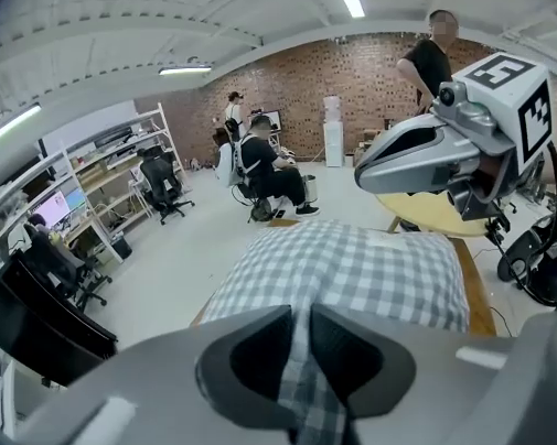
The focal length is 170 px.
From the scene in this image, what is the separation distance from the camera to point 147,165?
1.900 meters

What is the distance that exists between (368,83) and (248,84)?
8.280 ft

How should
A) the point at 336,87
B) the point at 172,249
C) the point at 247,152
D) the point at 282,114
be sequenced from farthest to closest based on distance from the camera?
the point at 282,114 → the point at 336,87 → the point at 172,249 → the point at 247,152

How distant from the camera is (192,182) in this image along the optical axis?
3886 millimetres

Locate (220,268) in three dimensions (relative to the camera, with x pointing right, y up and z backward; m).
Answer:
(-0.517, -0.399, -1.419)

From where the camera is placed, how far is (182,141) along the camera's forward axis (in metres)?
4.978

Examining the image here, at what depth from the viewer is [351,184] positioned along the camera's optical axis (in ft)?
7.676

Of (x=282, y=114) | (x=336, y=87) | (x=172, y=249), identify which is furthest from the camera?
(x=282, y=114)

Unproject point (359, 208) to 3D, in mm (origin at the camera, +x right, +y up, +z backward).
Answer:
(924, 164, -1790)

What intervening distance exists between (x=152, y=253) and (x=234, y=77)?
157.54 inches

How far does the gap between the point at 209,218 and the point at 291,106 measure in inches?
108.71

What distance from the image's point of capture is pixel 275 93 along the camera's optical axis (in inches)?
119.22

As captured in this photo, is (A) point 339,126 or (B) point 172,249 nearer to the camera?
(B) point 172,249

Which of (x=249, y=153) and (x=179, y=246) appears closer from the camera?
(x=249, y=153)

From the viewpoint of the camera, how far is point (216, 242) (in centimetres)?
173.1

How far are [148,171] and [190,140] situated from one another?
143.69 inches

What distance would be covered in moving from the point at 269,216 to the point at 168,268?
1204 mm

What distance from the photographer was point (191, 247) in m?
1.737

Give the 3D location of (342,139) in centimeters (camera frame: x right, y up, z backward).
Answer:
(112.1, 151.0, -269.1)

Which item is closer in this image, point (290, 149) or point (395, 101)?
point (395, 101)

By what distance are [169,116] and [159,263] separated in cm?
549.0

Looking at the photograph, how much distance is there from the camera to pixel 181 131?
4.757 m

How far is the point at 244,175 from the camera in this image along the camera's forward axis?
1.570 metres
